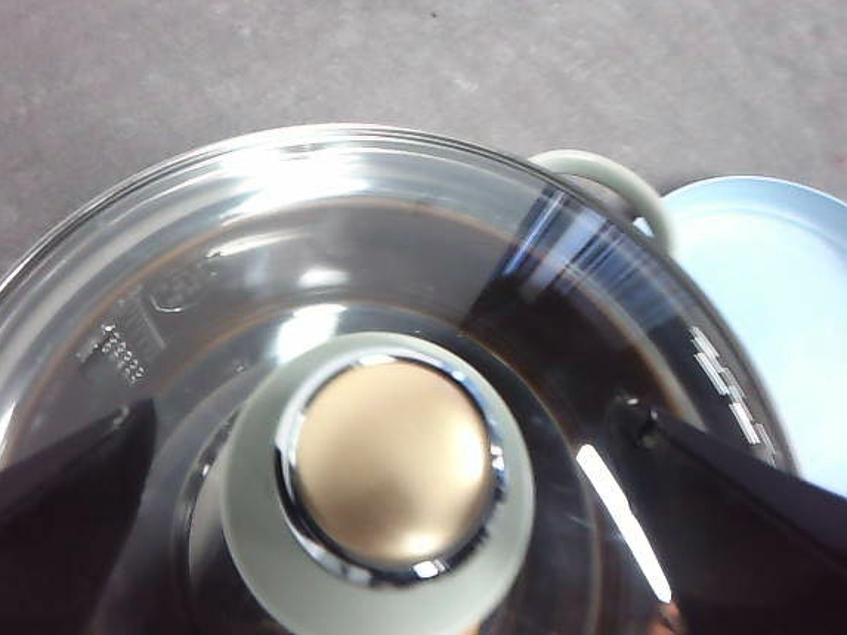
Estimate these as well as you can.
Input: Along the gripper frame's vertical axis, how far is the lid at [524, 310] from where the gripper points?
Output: 2.3 centimetres down
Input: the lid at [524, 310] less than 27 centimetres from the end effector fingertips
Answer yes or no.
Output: Yes
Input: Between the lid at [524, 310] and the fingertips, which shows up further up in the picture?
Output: The lid at [524, 310]
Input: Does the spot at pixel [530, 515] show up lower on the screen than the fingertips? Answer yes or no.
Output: Yes
